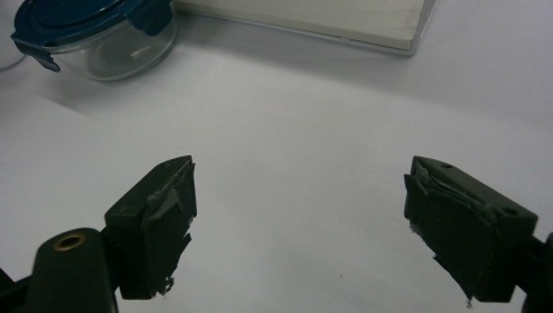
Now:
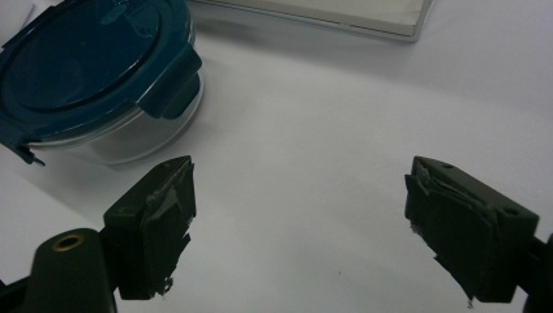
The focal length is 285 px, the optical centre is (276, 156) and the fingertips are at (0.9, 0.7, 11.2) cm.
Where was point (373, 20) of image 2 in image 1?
[372, 35]
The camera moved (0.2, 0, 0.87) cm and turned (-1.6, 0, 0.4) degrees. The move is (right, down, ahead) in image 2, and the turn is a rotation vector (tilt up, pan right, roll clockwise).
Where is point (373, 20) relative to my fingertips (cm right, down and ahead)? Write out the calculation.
In image 1: (372, 35)
Lens distortion: small
Corrected for the turn = (372, 35) rotated by (1.6, 0, -0.4) degrees = (372, 25)
Shift in y = 25 - 20 = 5 px, too small to triangulate
Depth by eye ~ 22.6 cm
Right of the camera ~ 7.8 cm
Down from the camera ~ -10.9 cm
Offset = (right, down, depth) - fingertips = (7.8, -10.9, 22.6) - (0.9, 0.7, 11.2) = (6.9, -11.6, 11.4) cm
Between the fingers? no
